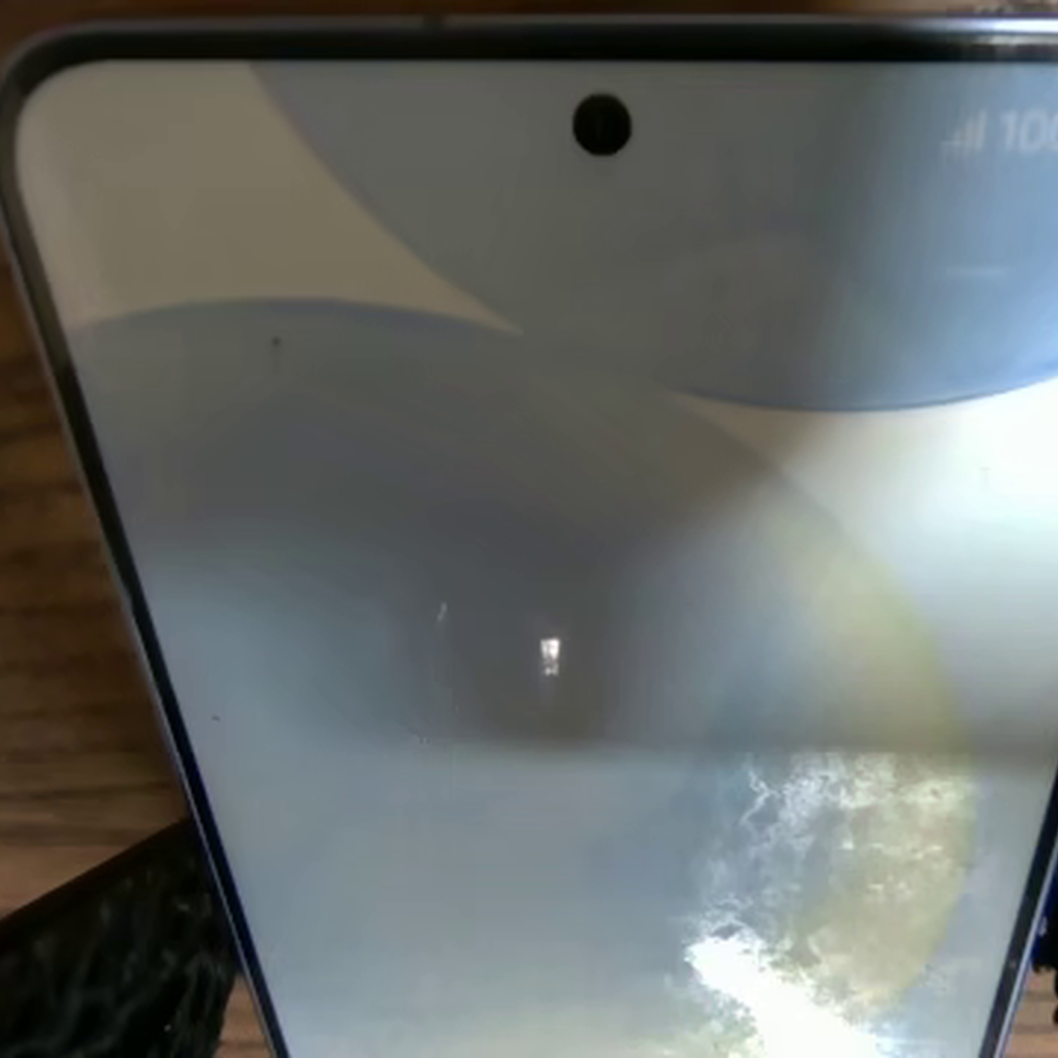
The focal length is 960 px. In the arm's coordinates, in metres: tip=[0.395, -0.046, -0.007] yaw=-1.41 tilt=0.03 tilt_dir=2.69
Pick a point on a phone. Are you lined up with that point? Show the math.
Phone: pixel (621, 348)
Where the gripper would land: (657, 868)
Gap right in the image ≈ -0.002 m
Gap up in the image ≈ 0.055 m
Image right, in the arm's axes = (cos(yaw), sin(yaw)) = (cos(-1.41), sin(-1.41)) = (0.160, -0.987)
Image up, in the arm's axes = (-sin(yaw), cos(yaw)) = (0.987, 0.160)
Move = gap right × image right + gap up × image up = -0.002 × (0.160, -0.987) + 0.055 × (0.987, 0.160) = (0.054, 0.011) m
Target = tip + move = (0.395, -0.046) + (0.054, 0.011) = (0.449, -0.035) m
Length of the move = √(0.054² + 0.011²) = 0.055 m
Lined up (within 0.02 m)? 0.055 ≥ 0.02, so no
